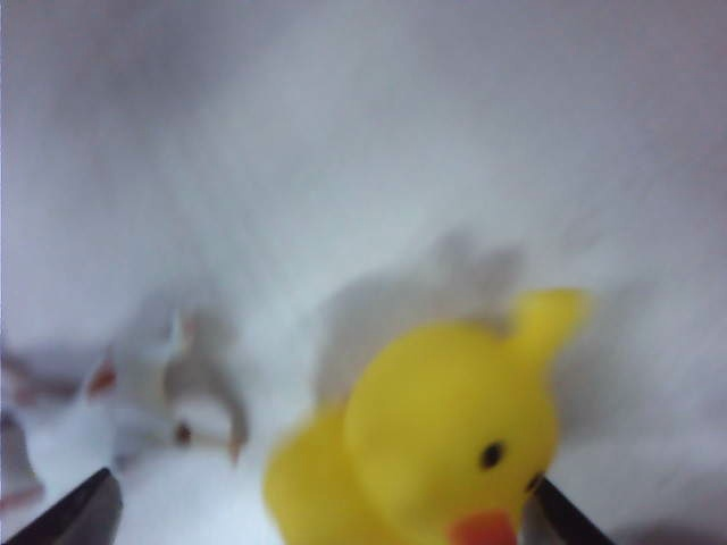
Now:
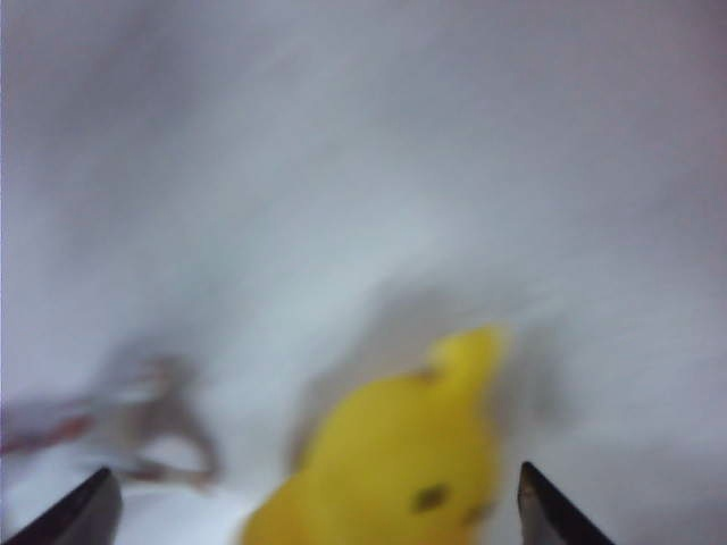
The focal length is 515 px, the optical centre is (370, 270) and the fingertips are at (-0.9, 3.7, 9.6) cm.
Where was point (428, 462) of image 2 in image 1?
[498, 415]
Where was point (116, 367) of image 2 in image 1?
[143, 317]
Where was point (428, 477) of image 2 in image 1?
[498, 430]
